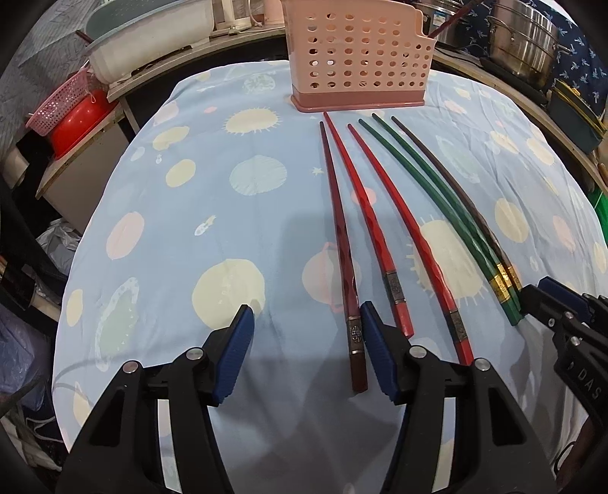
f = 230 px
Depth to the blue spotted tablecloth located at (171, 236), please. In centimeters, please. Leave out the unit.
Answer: 15.6
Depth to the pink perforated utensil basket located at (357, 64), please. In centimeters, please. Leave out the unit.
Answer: 19.5
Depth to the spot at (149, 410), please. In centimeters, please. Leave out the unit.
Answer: 5.3
